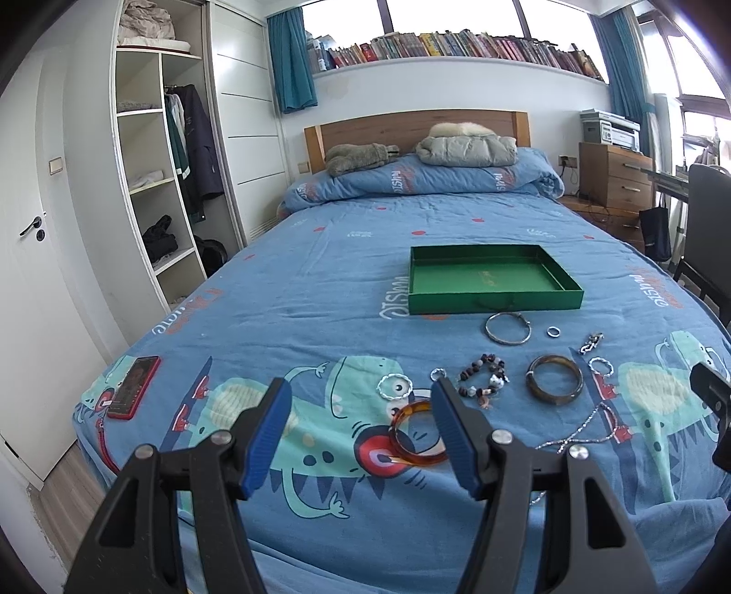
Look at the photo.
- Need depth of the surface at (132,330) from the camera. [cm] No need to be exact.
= 105
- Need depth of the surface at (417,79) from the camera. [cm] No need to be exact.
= 141
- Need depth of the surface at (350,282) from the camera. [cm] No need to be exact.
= 57
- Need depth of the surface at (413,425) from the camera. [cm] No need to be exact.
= 28
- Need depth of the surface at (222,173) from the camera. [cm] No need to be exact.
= 131
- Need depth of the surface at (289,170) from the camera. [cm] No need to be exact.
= 195
